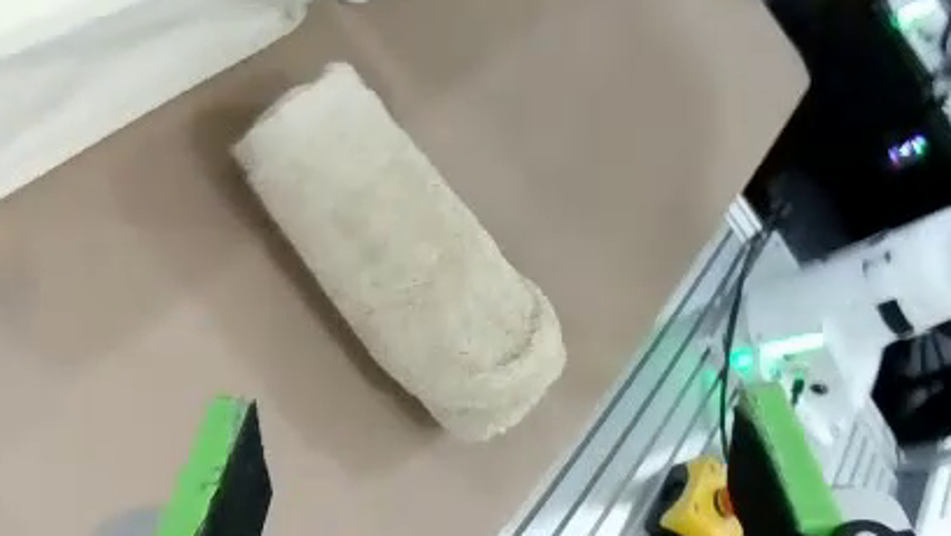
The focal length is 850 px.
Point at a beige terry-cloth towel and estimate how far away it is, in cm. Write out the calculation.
Location: (402, 257)
Endpoints: (273, 105), (528, 409)
Apparent size = sqrt((528 - 273)^2 + (409 - 105)^2) = 397 px
Physical size ≈ 20.3 cm
Depth = focal length * physical size / apparent size = 850 * 20.3 / 397 = 43.5 cm
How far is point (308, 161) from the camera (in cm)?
41.7
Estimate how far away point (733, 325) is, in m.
0.910
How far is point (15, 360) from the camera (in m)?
0.348
